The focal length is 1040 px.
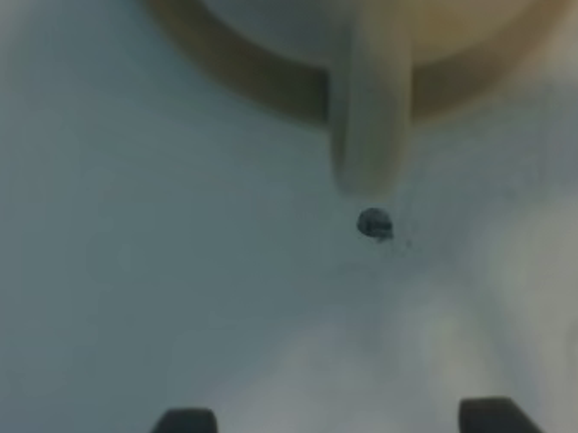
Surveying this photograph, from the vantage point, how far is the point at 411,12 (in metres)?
0.189

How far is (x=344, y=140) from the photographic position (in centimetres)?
19.7

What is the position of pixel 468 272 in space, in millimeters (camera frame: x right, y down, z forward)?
(42, 13, 241)

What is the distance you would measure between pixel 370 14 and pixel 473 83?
0.169ft

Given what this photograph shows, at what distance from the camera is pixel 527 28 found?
23.1cm

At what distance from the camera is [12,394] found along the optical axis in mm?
233

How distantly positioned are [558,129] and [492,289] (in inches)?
1.60

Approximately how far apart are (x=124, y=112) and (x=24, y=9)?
3.2cm

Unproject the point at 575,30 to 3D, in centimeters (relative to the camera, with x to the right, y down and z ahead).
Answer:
(6.8, -4.4, 24.4)

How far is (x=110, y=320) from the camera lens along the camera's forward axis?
9.25 inches

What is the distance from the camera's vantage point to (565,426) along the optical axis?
241 millimetres

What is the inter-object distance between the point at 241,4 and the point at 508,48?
6.7 centimetres

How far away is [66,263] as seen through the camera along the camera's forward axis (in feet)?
0.771

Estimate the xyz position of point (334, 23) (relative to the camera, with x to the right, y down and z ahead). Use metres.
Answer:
(0.008, -0.036, 0.192)

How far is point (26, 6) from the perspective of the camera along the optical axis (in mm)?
236

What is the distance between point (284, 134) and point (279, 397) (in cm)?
6.0

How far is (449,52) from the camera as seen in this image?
7.91 inches

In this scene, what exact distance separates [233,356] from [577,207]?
8.7 centimetres
